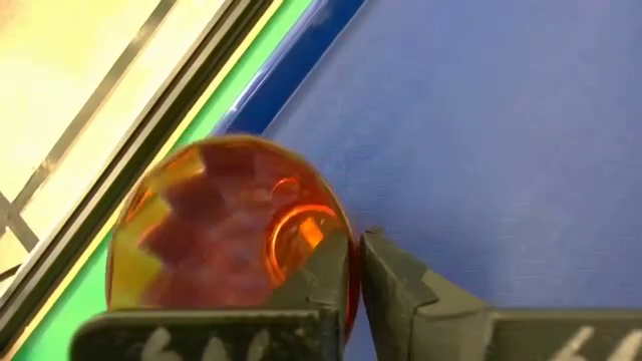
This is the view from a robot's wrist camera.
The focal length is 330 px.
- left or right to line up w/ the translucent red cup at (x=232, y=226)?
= left
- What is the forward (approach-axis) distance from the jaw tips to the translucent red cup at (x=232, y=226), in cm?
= 1.3
